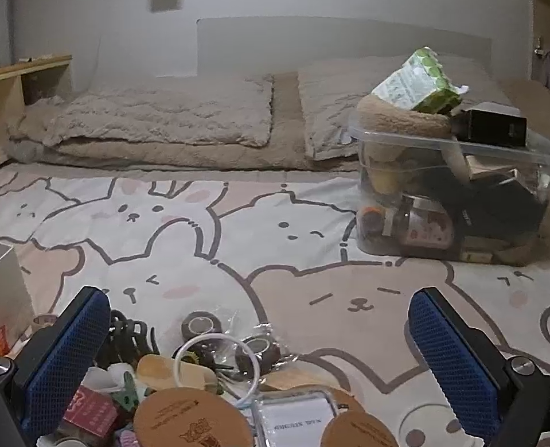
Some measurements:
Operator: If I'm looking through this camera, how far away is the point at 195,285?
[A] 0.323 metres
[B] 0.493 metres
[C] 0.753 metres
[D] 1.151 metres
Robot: [B]
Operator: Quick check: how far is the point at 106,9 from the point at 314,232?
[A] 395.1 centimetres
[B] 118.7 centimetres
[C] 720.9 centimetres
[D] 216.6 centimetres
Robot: [B]
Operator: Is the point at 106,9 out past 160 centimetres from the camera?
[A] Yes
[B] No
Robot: [B]
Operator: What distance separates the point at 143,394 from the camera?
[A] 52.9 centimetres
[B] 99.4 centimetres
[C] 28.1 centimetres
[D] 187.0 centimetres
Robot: [C]
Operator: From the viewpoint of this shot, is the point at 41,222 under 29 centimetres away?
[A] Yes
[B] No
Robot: [B]
